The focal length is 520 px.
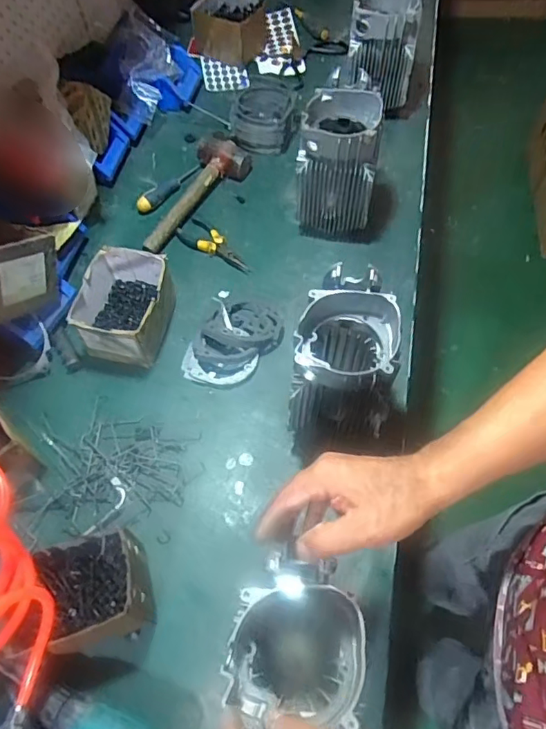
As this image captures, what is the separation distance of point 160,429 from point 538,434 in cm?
50.9

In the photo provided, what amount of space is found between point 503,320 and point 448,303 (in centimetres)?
18.5

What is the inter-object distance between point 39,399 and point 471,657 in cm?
85.6

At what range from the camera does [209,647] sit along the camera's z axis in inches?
24.36

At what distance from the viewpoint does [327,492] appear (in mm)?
413

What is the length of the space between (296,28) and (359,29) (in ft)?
1.157

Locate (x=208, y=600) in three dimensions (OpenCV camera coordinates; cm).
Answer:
(-8.0, 29.1, 64.1)

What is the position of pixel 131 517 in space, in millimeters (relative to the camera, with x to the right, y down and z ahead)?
(-183, 198, 672)

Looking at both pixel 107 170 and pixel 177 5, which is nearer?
pixel 107 170

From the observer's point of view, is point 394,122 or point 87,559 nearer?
point 87,559

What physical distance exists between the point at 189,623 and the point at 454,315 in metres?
1.347

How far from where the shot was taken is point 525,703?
12.78 inches

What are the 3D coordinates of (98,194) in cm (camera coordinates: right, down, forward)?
(-32.4, -31.5, 96.2)

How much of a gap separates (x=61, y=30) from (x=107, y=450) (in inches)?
33.10

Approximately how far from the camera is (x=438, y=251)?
1851mm

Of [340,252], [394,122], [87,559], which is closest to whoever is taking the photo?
[87,559]

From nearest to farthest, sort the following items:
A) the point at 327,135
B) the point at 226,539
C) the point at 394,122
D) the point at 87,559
the point at 87,559, the point at 226,539, the point at 327,135, the point at 394,122

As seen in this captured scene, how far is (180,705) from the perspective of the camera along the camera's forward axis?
1.920 ft

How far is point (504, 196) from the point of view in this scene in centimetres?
204.7

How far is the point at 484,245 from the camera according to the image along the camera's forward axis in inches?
73.90

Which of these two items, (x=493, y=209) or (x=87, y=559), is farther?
(x=493, y=209)

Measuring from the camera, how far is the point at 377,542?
1.282 ft

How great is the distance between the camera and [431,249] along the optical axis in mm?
1864
